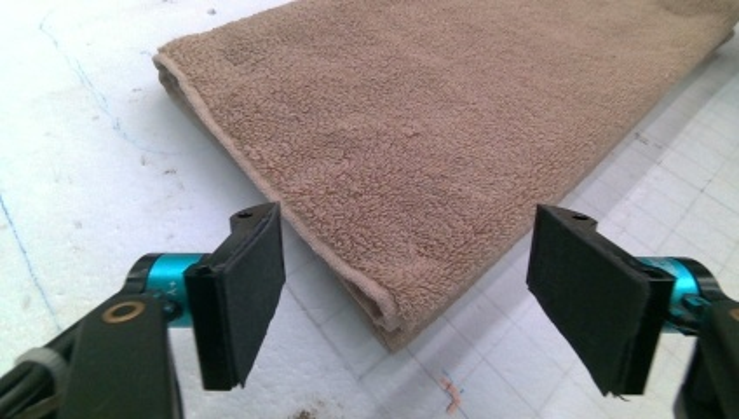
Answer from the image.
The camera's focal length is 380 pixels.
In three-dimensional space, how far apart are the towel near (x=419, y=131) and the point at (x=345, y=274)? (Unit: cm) around 7.9 centimeters
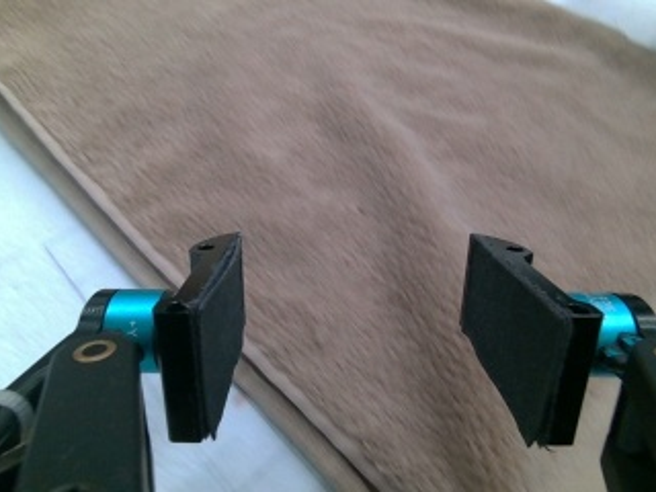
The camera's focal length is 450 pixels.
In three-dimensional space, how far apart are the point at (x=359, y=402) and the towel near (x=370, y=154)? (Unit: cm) around 12.5 centimeters
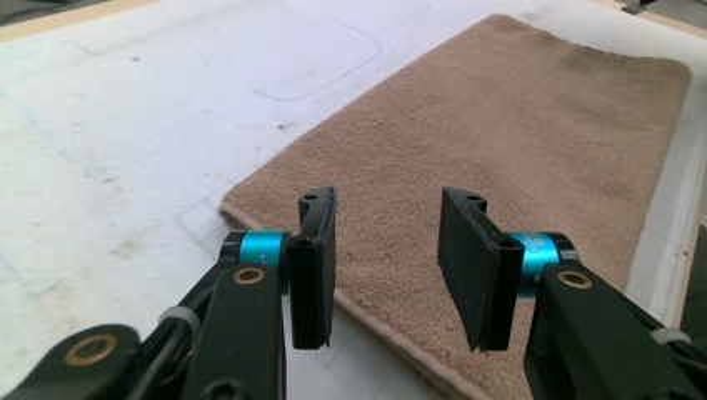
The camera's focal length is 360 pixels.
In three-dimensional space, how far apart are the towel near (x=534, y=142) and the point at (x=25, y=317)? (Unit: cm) around 32.2 centimeters
